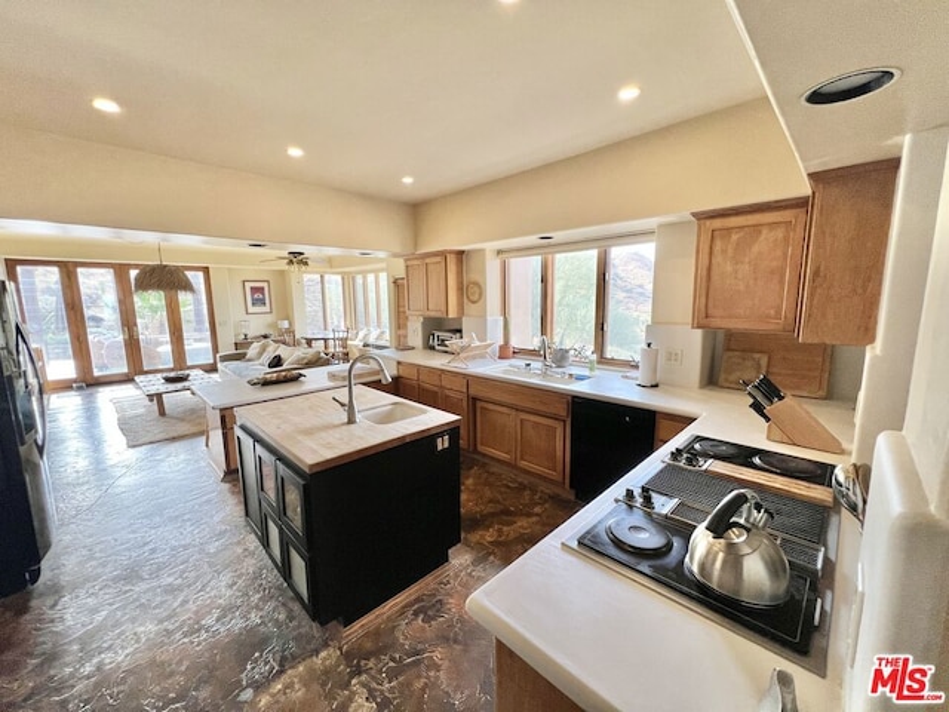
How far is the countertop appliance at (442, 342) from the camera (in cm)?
459.4
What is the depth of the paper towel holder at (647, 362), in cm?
270.7
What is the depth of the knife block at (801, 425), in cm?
169.6
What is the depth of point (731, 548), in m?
0.824
